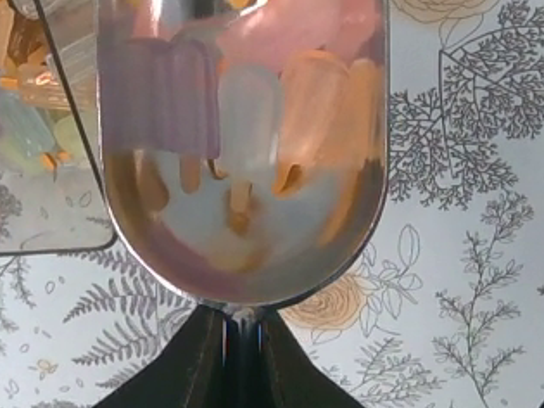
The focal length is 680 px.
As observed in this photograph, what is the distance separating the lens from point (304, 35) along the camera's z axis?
134mm

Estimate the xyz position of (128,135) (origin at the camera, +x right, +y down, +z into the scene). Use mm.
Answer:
(-29, -14, 138)

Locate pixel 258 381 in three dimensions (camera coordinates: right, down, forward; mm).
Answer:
(-2, 32, 120)

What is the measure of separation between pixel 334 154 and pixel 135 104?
4.1cm

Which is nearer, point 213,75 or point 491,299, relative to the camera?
point 213,75

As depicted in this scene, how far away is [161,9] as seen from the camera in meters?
0.134

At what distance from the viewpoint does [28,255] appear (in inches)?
12.31

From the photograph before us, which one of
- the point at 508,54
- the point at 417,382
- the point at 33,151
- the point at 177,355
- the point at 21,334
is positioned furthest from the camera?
the point at 21,334

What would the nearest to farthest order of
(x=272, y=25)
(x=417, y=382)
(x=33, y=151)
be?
(x=272, y=25) → (x=33, y=151) → (x=417, y=382)

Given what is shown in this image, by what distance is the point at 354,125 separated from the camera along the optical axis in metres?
0.136

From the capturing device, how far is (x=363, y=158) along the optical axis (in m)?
0.137

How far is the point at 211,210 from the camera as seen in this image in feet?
0.455

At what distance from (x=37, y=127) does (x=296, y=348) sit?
18.8 centimetres

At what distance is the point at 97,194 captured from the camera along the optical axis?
11.28 inches

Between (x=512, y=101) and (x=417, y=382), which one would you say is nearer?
(x=512, y=101)

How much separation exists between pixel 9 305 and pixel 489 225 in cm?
23.1

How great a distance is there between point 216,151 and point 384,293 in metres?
0.172

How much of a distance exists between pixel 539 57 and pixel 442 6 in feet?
0.120

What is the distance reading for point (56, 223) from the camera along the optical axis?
29.9cm

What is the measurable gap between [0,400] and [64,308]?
0.097 metres

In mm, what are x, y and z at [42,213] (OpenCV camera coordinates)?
(-102, 4, 297)

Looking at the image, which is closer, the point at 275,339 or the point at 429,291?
the point at 275,339

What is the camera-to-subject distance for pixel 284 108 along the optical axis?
0.443 ft
